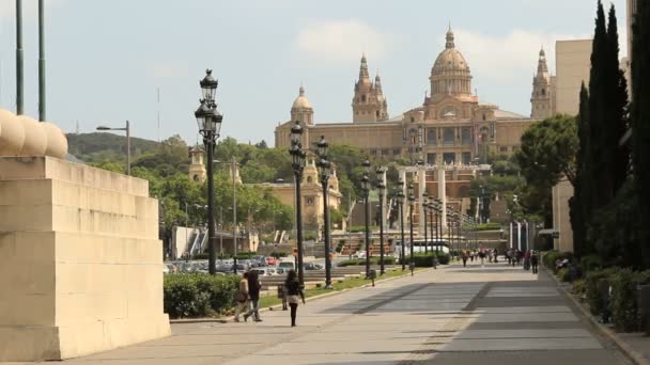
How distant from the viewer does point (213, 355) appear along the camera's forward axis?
72.7 feet

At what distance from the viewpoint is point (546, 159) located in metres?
74.4

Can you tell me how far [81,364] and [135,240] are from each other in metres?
5.11

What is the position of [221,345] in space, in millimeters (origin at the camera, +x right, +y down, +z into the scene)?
(-1699, 2685, 24594)

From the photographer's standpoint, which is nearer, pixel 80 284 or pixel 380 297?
pixel 80 284

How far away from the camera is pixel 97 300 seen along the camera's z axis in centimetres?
2325

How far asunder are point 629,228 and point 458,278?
33.7 metres

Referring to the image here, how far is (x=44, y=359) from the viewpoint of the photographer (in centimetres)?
2125

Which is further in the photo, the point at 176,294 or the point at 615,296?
the point at 176,294

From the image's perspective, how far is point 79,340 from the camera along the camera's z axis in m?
22.3

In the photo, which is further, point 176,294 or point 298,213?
point 298,213

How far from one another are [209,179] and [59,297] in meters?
11.9

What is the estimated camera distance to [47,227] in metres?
21.4

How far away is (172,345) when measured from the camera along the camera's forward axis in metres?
24.8

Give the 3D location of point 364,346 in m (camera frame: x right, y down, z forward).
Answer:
(0.61, 2.57, 23.42)

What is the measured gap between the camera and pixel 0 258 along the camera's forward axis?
21438mm

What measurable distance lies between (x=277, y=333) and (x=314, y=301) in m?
16.8

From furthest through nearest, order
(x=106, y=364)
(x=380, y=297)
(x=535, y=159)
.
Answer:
(x=535, y=159)
(x=380, y=297)
(x=106, y=364)

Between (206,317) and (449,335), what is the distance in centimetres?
842

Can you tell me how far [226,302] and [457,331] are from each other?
7991 mm

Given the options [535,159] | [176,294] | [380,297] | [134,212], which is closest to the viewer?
[134,212]

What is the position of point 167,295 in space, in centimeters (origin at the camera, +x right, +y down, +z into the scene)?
(-345, 247, 3269)

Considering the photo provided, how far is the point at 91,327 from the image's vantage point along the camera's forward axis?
900 inches
